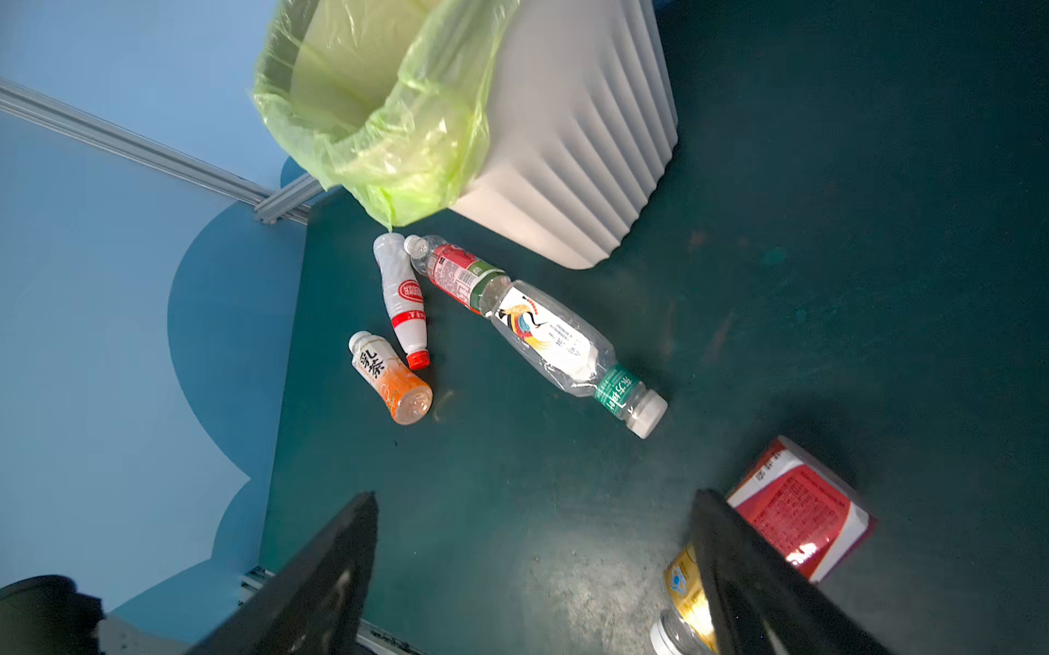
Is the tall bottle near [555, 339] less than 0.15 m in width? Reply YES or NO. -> YES
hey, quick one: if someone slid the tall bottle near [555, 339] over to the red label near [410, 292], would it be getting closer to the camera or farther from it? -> farther
